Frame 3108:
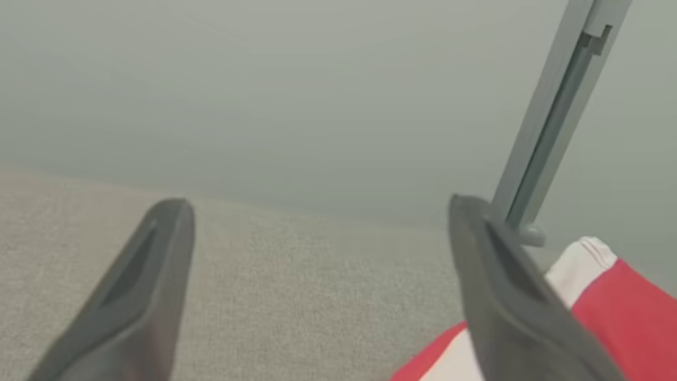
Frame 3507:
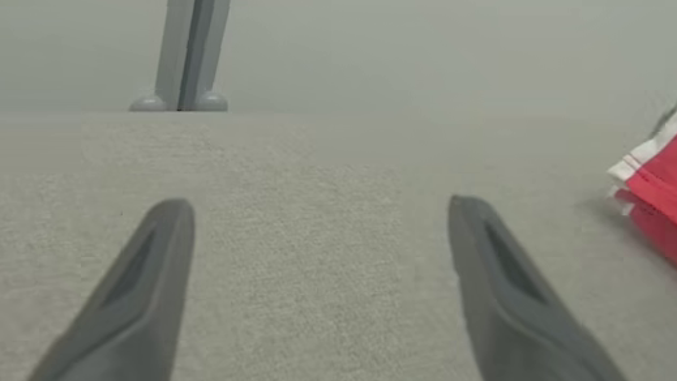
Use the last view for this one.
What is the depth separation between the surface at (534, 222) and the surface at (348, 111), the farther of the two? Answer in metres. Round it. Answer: 0.48 m.
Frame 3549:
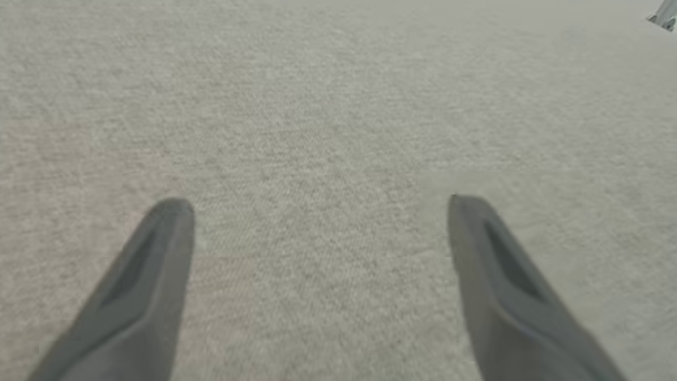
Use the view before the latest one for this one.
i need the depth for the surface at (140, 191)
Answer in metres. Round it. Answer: 0.29 m.
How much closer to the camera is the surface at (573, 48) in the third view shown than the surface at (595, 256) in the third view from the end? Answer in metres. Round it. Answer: 0.09 m.
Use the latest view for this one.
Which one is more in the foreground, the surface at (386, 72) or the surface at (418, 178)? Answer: The surface at (418, 178).
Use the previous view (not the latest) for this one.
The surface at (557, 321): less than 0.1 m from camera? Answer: Yes.
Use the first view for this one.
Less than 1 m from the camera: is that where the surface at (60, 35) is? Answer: Yes.
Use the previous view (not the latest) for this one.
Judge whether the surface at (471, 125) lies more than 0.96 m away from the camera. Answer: No.
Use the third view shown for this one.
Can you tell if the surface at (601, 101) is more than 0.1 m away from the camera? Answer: Yes.
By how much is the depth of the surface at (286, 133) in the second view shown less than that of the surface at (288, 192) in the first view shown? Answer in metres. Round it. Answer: 0.36 m.
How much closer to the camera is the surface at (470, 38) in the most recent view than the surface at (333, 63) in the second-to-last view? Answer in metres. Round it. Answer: 0.47 m.
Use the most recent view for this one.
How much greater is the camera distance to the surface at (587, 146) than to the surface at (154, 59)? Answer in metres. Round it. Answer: 0.05 m.
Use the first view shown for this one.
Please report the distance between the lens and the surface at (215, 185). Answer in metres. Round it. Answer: 0.72 m.
